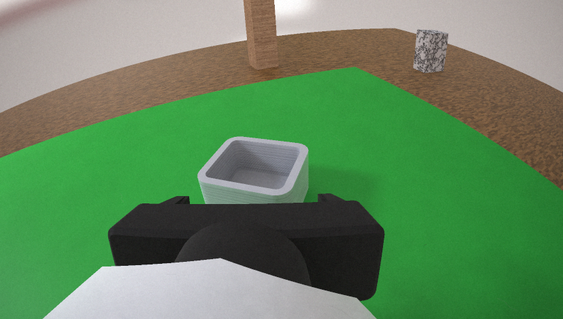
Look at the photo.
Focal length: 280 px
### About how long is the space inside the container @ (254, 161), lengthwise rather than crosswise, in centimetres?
8.0 centimeters.

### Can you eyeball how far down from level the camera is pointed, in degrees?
35 deg.

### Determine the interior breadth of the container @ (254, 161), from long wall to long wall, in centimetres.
7.0 centimeters.

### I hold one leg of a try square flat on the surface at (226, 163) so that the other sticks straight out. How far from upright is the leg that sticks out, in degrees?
90 deg.

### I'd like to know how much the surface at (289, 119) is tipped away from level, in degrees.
0 deg.

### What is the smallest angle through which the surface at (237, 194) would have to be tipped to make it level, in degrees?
90 deg.

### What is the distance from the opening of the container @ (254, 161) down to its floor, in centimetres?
4.2 centimeters.

